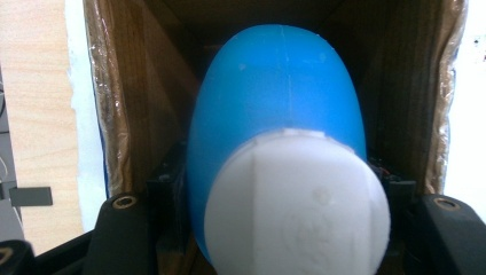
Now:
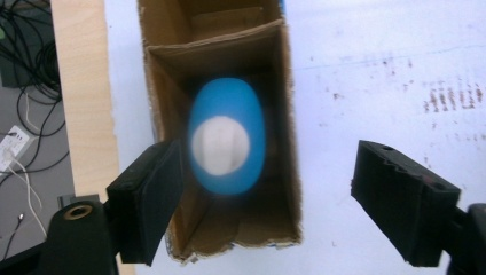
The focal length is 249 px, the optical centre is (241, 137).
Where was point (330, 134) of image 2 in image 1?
hidden
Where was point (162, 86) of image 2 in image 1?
[131, 30]
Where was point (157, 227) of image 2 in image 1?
on the gripper
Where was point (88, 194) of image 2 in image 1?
[36, 185]
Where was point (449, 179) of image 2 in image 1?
out of view
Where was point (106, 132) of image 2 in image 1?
[62, 102]
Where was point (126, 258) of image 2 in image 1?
on the gripper
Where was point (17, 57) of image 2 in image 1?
out of view
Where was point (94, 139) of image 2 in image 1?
[45, 110]
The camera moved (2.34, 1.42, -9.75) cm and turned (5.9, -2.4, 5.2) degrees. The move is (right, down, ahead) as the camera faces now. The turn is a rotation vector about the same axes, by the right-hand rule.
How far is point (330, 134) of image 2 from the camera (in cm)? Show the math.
Match in image 1: hidden, so can't triangulate
Depth ≈ 32.9 cm
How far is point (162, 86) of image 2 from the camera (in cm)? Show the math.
Match in image 1: (131, 30)
Lens distortion: small
Corrected for the turn = (131, 30) rotated by (-5.9, 2.4, -5.2) degrees = (139, 70)
Shift in x = 139 − 162 = -23 px
Pixels from centre = 139 − 241 = -102 px
Depth = (focal length × move right − pixels from centre × move ahead) ÷ shift = (249 × 2.34 − (-102) × (-9.75)) ÷ (-23) = (582.66 − 994.5) ÷ (-23) = -411.84 ÷ (-23) = 17.9 cm
